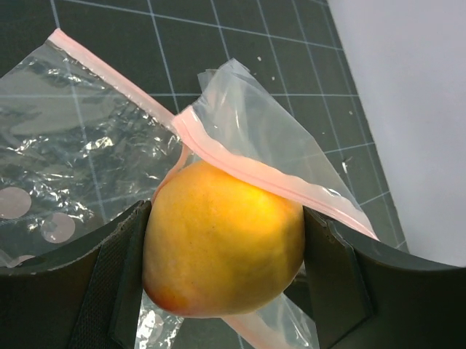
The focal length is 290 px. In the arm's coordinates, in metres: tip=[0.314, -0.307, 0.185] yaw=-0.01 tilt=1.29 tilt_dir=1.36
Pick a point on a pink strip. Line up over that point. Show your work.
Pink strip: pixel (59, 38)
Where the gripper would land: (227, 211)
Offset right in the picture ~ -0.098 m
Offset up in the picture ~ 0.191 m
Picture right, in the arm's axes = (cos(yaw), sin(yaw)) = (cos(-0.01), sin(-0.01)) = (1.000, -0.010)
Picture up, in the arm's axes = (-sin(yaw), cos(yaw)) = (0.010, 1.000)
Move = offset right * picture right + offset up * picture up = -0.098 * (1.000, -0.010) + 0.191 * (0.010, 1.000) = (-0.096, 0.192) m
Goal = tip + move = (0.314, -0.307) + (-0.096, 0.192) = (0.218, -0.115) m
Distance to move = sqrt((-0.096)**2 + 0.192**2) = 0.215 m
Lined up before the move (within 0.02 m)? 0.215 >= 0.02, so no
